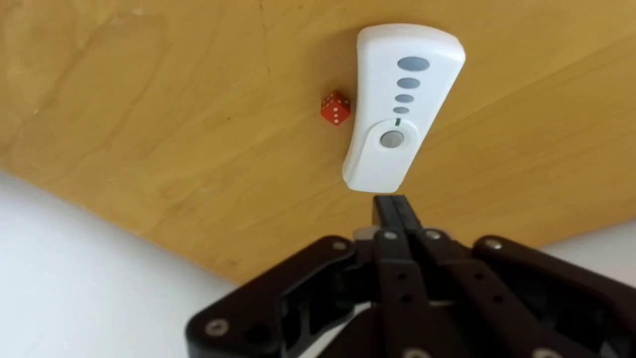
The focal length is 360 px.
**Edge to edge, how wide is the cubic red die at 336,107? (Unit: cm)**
2.1 cm

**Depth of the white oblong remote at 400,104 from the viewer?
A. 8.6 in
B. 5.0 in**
A

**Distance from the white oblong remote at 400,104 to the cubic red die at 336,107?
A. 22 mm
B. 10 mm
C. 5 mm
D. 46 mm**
D

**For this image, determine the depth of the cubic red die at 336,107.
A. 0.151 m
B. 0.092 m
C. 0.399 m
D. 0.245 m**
D

